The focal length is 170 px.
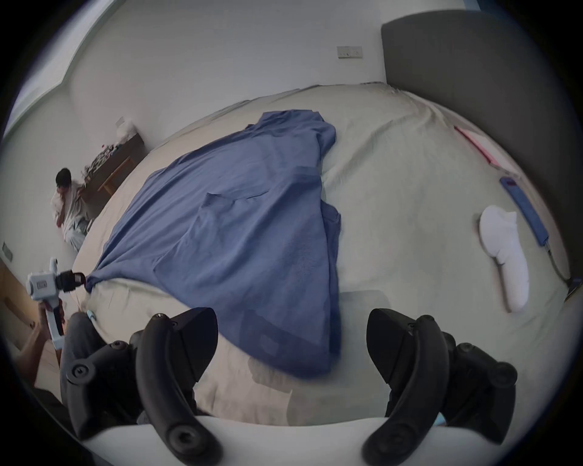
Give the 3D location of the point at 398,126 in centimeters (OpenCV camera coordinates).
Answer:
(26.3, -26.5, 31.7)

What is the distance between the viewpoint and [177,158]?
0.471 m

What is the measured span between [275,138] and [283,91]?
1019mm

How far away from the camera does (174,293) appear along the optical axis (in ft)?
0.643

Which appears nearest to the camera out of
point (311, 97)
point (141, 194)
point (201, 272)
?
point (201, 272)

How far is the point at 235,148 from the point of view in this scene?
1.275ft

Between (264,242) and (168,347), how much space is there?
0.144m

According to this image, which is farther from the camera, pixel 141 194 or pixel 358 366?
pixel 141 194

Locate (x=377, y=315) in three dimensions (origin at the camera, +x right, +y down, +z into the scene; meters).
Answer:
(0.055, 0.053, 0.094)

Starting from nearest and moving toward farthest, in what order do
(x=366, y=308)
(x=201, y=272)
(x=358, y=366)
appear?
(x=358, y=366)
(x=366, y=308)
(x=201, y=272)

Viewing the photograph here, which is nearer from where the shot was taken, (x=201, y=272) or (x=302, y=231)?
(x=302, y=231)

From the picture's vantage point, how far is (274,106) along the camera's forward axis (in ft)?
2.154

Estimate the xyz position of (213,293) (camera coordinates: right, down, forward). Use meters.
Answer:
(-0.097, 0.074, 0.190)

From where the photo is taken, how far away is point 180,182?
36.4cm

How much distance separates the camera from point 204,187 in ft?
0.991

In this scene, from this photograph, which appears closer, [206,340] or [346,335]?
[206,340]

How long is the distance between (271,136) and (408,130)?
335 mm

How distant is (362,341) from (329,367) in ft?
0.113

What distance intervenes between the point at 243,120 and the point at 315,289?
71.9 centimetres

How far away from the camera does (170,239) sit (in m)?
0.233

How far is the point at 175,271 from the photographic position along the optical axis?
212 millimetres

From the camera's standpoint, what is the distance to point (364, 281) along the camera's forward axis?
14.4cm

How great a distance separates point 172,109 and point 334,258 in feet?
5.741
